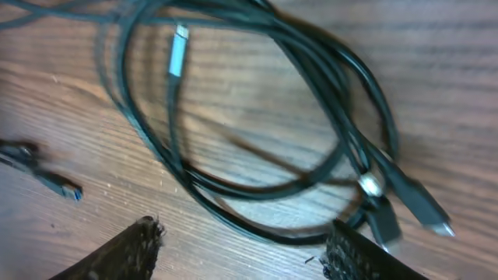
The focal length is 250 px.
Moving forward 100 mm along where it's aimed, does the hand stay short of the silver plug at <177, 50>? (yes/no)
No
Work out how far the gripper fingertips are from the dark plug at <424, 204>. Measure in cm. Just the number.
7.7
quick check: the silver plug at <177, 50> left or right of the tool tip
left
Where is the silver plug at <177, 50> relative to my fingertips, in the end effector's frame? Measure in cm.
3.9 to the left; 5.8 up; 7.5 forward
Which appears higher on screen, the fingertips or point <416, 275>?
The fingertips
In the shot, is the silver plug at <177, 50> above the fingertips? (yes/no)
Yes
